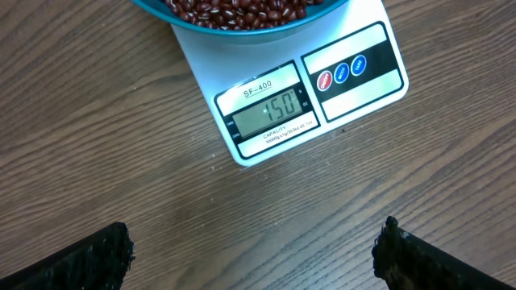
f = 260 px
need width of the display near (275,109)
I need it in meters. Close to 0.02 meters.
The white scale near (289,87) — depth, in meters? The camera is 0.20 meters from the white scale near (289,87).
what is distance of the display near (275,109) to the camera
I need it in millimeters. The depth is 205 millimeters.
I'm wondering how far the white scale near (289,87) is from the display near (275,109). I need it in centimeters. Roughly 2 centimeters.
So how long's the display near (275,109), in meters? 0.05 meters, roughly.
